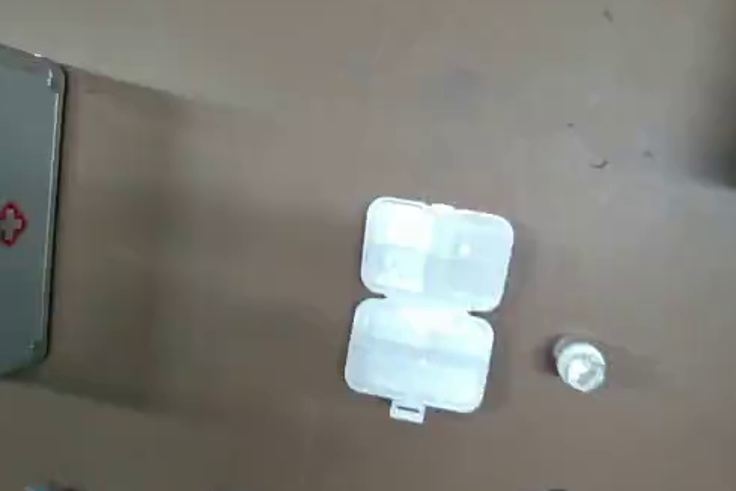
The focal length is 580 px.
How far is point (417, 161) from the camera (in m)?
0.447
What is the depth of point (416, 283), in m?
0.452
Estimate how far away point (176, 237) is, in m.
0.477
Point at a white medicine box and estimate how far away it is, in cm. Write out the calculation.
Position in the image: (435, 262)
Opposite edges: (410, 421), (443, 205)
Span in the image = sqrt((443 - 410)**2 + (421 - 205)**2) = 219 px
Physical span ~ 16.4 cm
Depth = focal length * physical span / span in the image = 580 * 16.4 / 219 = 43.4 cm
